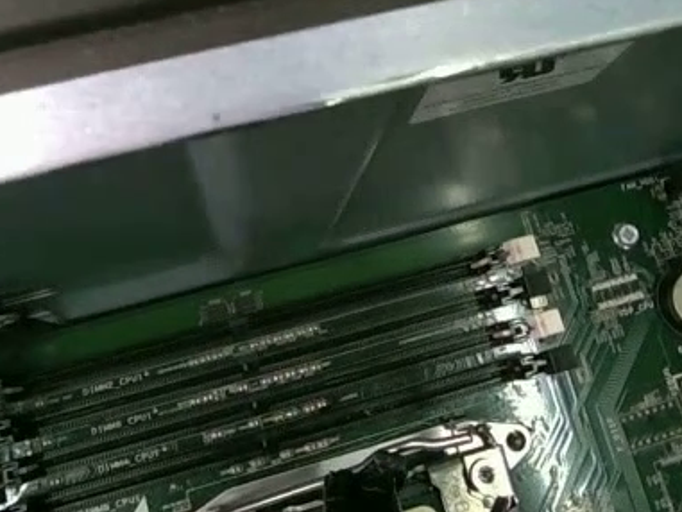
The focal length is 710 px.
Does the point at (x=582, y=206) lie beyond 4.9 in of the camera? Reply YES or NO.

YES

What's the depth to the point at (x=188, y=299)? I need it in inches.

7.9 in

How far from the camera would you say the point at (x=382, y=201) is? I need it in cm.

15.7 cm

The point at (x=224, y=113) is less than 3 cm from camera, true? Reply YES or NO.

NO

